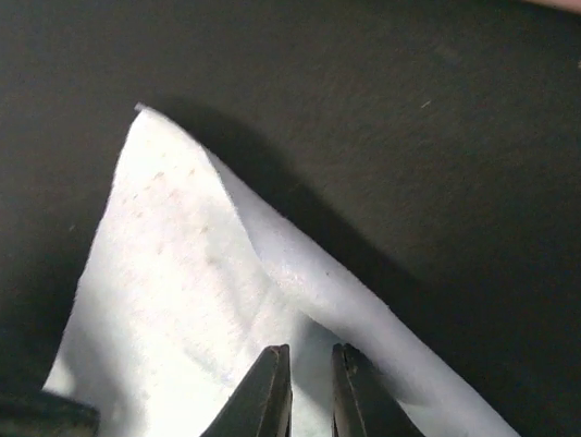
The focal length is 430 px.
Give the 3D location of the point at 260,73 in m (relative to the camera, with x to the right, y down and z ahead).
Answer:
(-0.007, -0.036, 0.105)

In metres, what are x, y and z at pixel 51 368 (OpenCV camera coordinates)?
(-0.074, 0.046, 0.132)

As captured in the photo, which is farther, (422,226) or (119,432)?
(119,432)

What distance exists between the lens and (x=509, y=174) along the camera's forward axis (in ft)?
0.279

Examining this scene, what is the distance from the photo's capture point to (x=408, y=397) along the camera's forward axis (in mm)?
88

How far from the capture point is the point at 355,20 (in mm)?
96

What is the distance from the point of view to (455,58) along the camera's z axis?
3.49 inches

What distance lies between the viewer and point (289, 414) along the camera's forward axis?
3.57 inches

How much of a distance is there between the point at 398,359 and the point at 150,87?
0.094 m

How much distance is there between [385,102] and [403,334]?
5.0 centimetres

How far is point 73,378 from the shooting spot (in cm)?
12.8

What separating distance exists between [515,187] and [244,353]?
7.3 centimetres

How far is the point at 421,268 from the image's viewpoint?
0.091 meters

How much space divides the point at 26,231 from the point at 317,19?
0.357 feet

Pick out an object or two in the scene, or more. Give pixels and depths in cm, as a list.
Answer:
- cloth [173,283]: 11.4 cm

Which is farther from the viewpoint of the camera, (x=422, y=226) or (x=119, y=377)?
(x=119, y=377)

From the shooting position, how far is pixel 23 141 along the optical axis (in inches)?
5.32

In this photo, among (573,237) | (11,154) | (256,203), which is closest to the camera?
(573,237)
